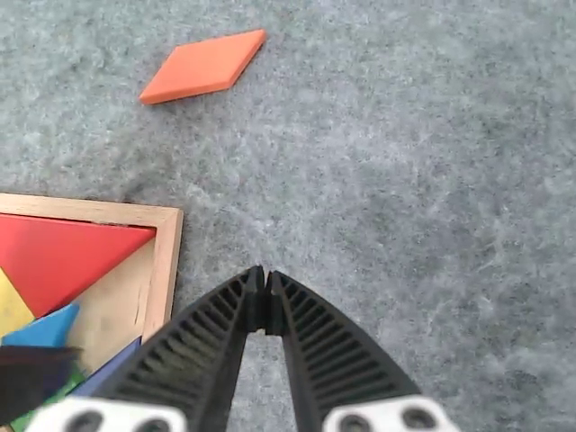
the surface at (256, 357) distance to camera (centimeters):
19.9
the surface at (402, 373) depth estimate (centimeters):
8.6
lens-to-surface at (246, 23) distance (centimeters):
22.8
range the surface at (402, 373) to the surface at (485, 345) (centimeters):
13.2
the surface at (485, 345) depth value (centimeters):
19.4
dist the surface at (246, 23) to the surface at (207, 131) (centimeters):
6.5
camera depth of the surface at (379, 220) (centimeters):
20.6
